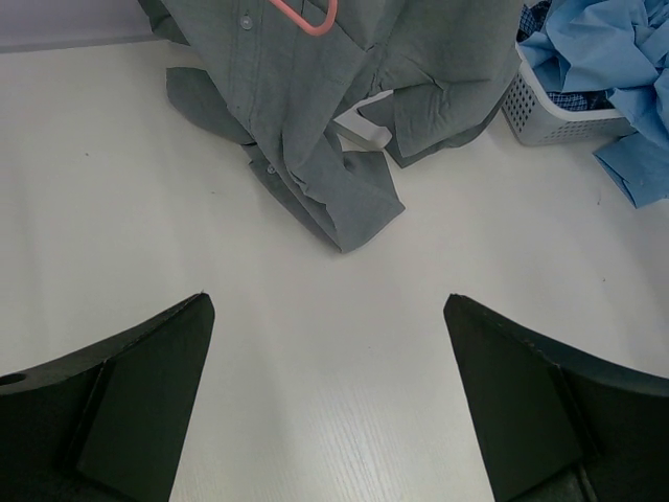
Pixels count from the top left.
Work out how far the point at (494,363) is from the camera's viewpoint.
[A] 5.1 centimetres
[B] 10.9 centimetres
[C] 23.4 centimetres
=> B
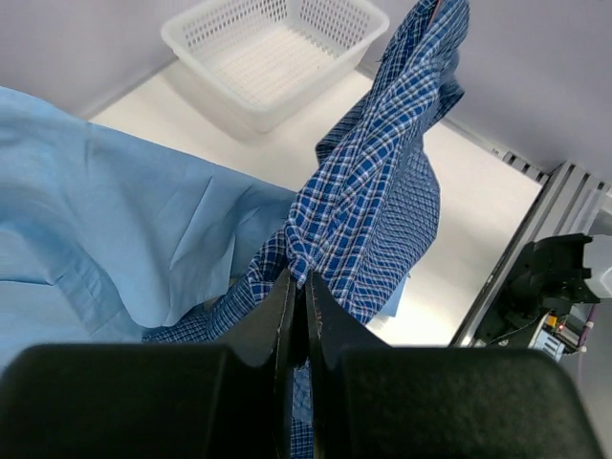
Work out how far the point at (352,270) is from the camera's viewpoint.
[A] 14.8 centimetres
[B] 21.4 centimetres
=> A
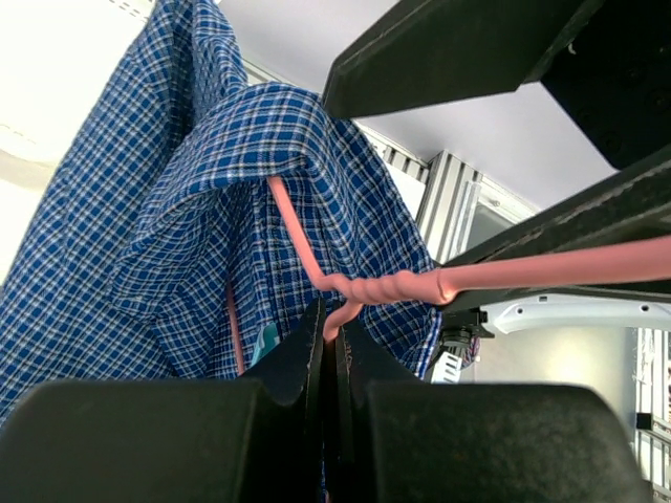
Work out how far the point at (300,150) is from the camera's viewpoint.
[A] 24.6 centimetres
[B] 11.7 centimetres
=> B
